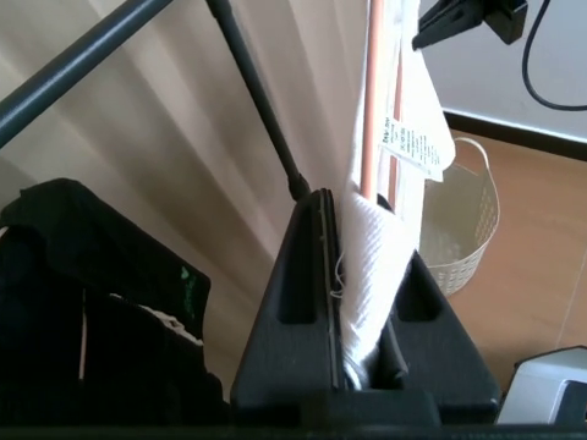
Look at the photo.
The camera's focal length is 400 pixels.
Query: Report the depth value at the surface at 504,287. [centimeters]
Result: Close to 123.7 centimeters.
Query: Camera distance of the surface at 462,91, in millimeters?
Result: 1444 millimeters, roughly.
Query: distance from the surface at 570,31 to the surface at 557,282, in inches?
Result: It comes to 29.4 inches.
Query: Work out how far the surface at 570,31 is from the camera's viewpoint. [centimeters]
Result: Roughly 109.1 centimeters.
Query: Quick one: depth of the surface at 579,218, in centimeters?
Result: Depth: 127.9 centimeters.
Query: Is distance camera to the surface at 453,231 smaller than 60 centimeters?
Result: no
